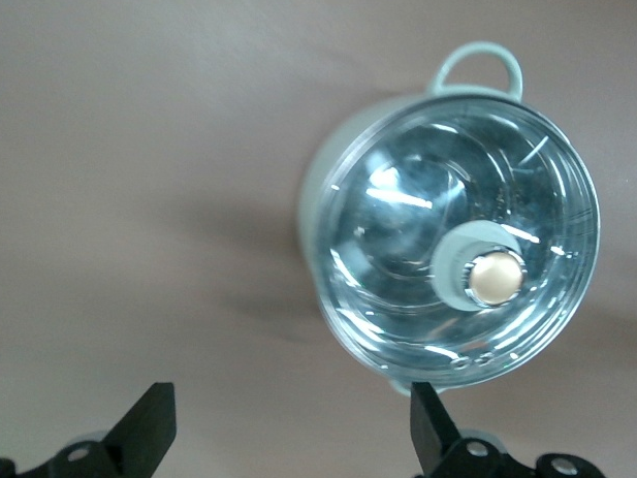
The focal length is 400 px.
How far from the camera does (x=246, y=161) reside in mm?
420

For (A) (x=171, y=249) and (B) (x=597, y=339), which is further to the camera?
(B) (x=597, y=339)

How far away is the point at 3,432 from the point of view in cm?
47.0

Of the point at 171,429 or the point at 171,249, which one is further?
the point at 171,249

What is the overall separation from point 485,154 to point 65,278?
17.46 inches

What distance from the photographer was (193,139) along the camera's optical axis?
0.409 metres

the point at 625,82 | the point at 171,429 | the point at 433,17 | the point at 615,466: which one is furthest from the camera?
the point at 615,466

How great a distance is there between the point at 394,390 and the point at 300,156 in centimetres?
32.3

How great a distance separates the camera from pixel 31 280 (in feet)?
1.400

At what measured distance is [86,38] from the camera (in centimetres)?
37.3

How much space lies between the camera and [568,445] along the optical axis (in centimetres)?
58.1

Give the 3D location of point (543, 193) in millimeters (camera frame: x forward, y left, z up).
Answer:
(340, -193, 39)

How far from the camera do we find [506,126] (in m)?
0.315

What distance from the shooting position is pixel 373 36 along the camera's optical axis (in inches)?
15.85

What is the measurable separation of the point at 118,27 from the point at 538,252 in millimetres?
439

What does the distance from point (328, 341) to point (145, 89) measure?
1.123ft

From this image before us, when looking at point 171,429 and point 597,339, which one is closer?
point 171,429

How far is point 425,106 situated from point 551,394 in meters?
0.477

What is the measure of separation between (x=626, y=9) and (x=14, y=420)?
0.826 metres

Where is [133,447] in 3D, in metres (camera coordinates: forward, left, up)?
(0.118, 0.055, -0.062)

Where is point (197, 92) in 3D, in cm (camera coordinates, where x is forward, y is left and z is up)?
(39.7, 12.0, 14.6)

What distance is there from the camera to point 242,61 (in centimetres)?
39.4

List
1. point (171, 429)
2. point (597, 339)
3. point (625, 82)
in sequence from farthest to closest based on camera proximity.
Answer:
point (597, 339) > point (625, 82) > point (171, 429)
